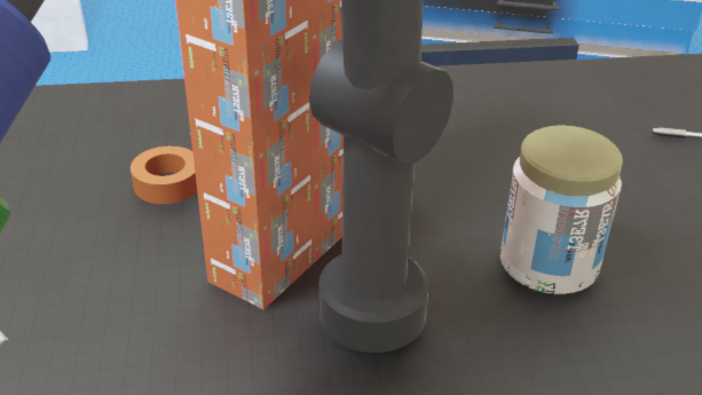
<question>Find the distance between the plug at [676, 133] and the camera. Tell me briefly.</question>
<answer>The plug at [676, 133] is at a depth of 75.7 centimetres.</answer>
<question>What is the depth value of the jar at [560, 208]? Answer in a sentence.</question>
<answer>From where the picture was taken, the jar at [560, 208] is about 54.2 centimetres away.</answer>
<question>need distance the jar at [560, 208] to the plug at [676, 133]
Answer in a sentence.</question>
<answer>The plug at [676, 133] lies at a distance from the jar at [560, 208] of about 27.4 centimetres.</answer>
<question>farther from camera: the spot at [141, 384] or the spot at [530, 123]? Answer in a sentence.</question>
<answer>Between the spot at [141, 384] and the spot at [530, 123], the greater distance from the camera belongs to the spot at [530, 123].</answer>
<question>Give me the direct distance from the spot at [336, 198] to the spot at [75, 60]. Answer in a sentence.</question>
<answer>The vector from the spot at [336, 198] to the spot at [75, 60] has a length of 191.1 centimetres.</answer>
<question>Depth estimate for the spot at [336, 198], please. Answer in a sentence.</question>
<answer>The distance from the camera to the spot at [336, 198] is 60.9 centimetres.</answer>
<question>what is distance of the spot at [208, 218] to the camera
Tell me briefly.</question>
<answer>The spot at [208, 218] is at a depth of 55.8 centimetres.</answer>
<question>distance from camera to the spot at [150, 187]? Answer in a sentence.</question>
<answer>The range from the camera to the spot at [150, 187] is 66.2 centimetres.</answer>
